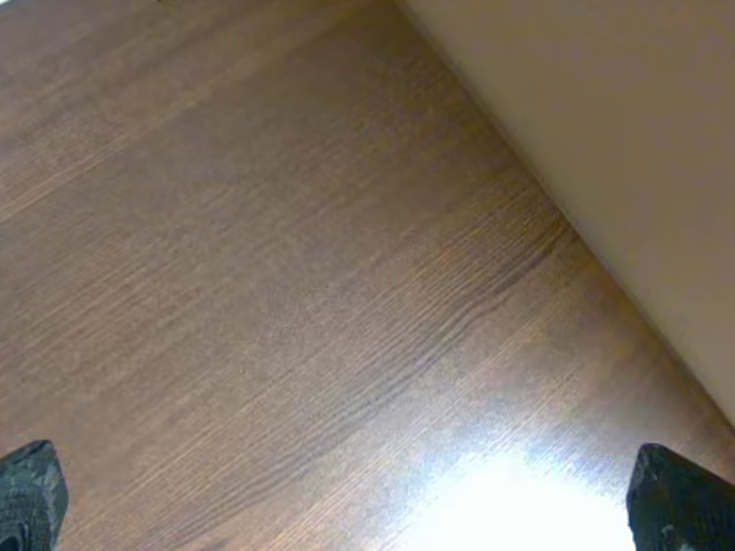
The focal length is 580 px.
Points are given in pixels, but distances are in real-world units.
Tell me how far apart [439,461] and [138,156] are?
325mm

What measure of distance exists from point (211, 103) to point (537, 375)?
0.34 metres

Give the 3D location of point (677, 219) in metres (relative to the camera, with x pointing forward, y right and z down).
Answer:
(0.409, 0.219, -0.039)

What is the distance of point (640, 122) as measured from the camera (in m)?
0.39

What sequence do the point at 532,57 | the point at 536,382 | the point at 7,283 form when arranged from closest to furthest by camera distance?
the point at 7,283, the point at 532,57, the point at 536,382

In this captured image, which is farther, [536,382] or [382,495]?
[536,382]

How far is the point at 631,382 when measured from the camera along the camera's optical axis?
48.7 cm

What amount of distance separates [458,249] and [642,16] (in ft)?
0.69

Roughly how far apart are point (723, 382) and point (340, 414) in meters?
0.31

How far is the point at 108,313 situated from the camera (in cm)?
40.3

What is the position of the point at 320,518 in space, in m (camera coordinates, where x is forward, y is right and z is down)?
(0.409, -0.034, 0.172)

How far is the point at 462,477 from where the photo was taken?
43.8 cm

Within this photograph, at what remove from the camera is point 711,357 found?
46.7 centimetres

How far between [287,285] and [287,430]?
10.6cm

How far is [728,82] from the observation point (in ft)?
1.05

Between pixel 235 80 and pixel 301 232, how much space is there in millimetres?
137

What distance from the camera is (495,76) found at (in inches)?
18.58

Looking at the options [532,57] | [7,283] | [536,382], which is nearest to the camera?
[7,283]

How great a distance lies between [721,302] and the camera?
1.386 feet

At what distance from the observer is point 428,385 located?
447 millimetres

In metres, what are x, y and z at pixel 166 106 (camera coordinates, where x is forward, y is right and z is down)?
(0.441, -0.158, -0.133)

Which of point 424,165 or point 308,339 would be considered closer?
point 308,339
